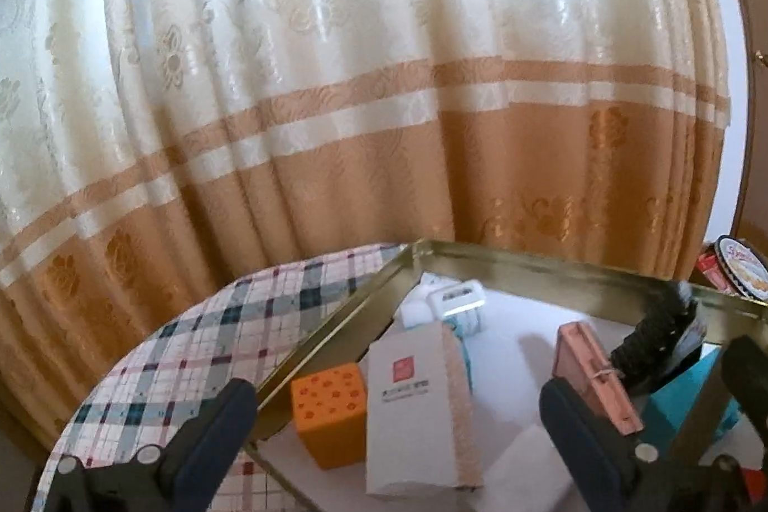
How wide is the white box @ <413, 416> from the gripper's point of view in centimetres? No need to be exact.

5 centimeters.

Could you work out the distance between the orange dotted box @ <332, 407> and the white box @ <413, 416> in centimetres? No need to be exact.

4 centimeters.

Nearer to camera: the white charger @ <455, 296>, or the copper-pink box @ <597, 371>?

The copper-pink box.

The black brush @ <653, 332> from the gold tray @ <519, 260>, distance in centimetres? No need to be exact.

11 centimeters.

